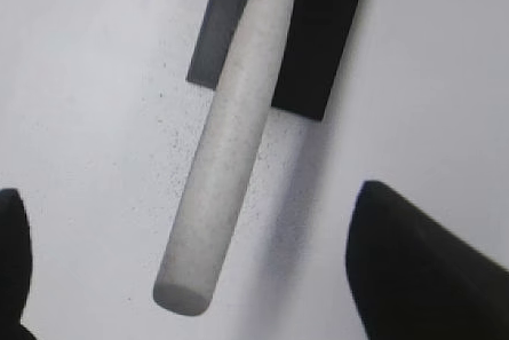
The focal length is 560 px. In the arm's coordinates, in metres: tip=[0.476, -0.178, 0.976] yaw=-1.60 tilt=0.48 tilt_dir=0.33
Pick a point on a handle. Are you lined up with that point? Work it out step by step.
Handle: pixel (235, 123)
Spot straight below the gripper: (216, 200)
Error right in the image ≈ 0.006 m
Error up in the image ≈ 0.023 m
Image right, in the arm's axes = (cos(yaw), sin(yaw)) = (cos(-1.60), sin(-1.60)) = (-0.029, -1.000)
Image up, in the arm's axes = (-sin(yaw), cos(yaw)) = (1.000, -0.029)
Move = error right · image right + error up · image up = 0.006 · (-0.029, -1.000) + 0.023 · (1.000, -0.029) = (0.023, -0.007) m
Goal = tip + move = (0.476, -0.178) + (0.023, -0.007) = (0.499, -0.185) m
Length of the move = √(0.023² + (-0.007)²) = 0.024 m
Lined up (within 0.02 m)? 0.024 ≥ 0.02, so no
